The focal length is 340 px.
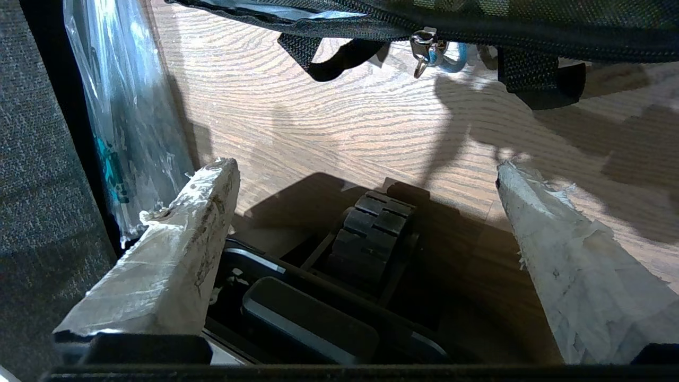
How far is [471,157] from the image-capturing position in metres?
0.344

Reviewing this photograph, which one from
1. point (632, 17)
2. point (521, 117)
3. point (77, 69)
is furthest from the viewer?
point (77, 69)

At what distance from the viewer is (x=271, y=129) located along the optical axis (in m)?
0.452

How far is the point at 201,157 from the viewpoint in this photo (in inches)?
21.78

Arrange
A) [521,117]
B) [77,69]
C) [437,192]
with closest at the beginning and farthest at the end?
[521,117]
[437,192]
[77,69]

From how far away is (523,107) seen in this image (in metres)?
0.301

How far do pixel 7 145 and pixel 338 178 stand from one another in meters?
0.427

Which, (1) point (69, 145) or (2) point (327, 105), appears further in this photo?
(1) point (69, 145)

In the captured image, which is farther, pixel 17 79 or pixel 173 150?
pixel 173 150

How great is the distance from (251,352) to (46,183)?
1.560ft

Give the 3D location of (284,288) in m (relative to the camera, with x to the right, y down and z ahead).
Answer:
(-0.041, 0.068, 0.241)

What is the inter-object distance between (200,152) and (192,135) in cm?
2.8

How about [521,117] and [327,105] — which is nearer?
[521,117]

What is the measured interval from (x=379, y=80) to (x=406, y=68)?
3.1 cm

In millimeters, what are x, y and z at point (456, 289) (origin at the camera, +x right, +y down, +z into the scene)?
(145, 123, 429)

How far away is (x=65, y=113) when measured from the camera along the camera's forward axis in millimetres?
490

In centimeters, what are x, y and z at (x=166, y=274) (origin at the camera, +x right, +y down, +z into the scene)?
(-3.7, 1.7, 7.2)

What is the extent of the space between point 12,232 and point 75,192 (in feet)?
0.293

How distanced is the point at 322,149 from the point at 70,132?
387 mm

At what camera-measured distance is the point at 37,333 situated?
55.1 cm

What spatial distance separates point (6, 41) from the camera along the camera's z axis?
0.402 meters

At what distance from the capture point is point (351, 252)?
1.011ft

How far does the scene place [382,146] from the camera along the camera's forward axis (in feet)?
1.264
